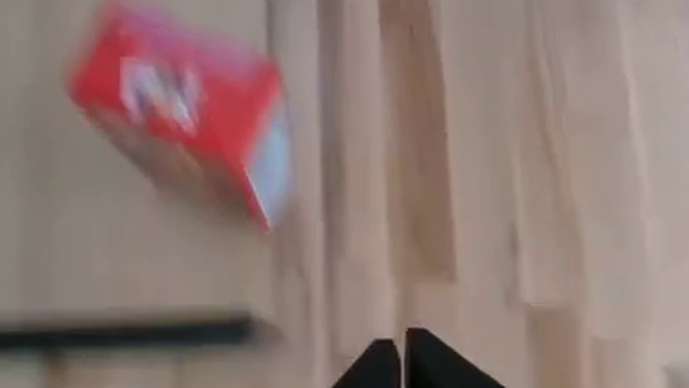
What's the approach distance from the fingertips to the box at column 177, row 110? Around 11.6 centimetres
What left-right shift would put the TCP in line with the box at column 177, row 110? Left 7.5 centimetres
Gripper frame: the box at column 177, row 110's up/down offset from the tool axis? Up 3.4 centimetres
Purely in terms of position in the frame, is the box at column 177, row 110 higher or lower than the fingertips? Higher
